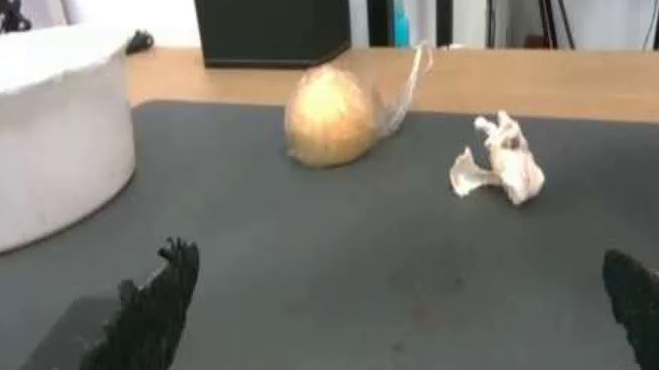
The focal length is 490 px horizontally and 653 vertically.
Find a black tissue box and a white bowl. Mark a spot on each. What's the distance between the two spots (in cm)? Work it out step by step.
Black tissue box: pixel (259, 21), depth ≈ 70.1 cm
White bowl: pixel (9, 136), depth ≈ 33.0 cm
Gap in the image plane ≈ 21.4 cm
Depth gap = 70.1 − 33.0 = 37.1 cm
Distance = √(gap in the image plane² + depth gap²) = √(21.4² + 37.1²) = 42.8 cm
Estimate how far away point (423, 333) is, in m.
0.266
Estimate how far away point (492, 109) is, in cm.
51.2
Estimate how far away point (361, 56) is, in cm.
74.4
